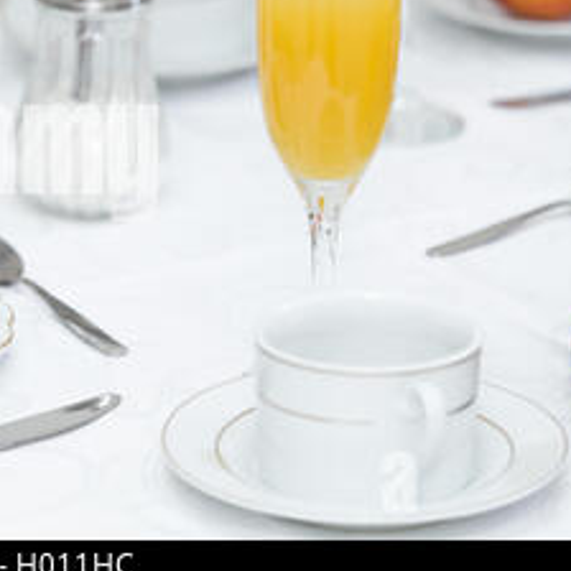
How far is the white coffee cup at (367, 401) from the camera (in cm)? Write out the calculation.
Edge pixels: (254, 393), (479, 393)
Actual size ≈ 8.3 cm
Apparent size = 479 − 254 = 225 px
Focal length ≈ 3230 px
Distance = focal length × actual size / apparent size = 3230 × 8.3 / 225 = 119.2 cm
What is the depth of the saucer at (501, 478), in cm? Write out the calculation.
Edge pixels: (160, 448), (567, 461)
Actual size ≈ 15.5 cm
Apparent size = √((567 − 160)² + (461 − 448)²) = 407 px
Distance = focal length × actual size / apparent size = 3230 × 15.5 / 407 = 123.0 cm
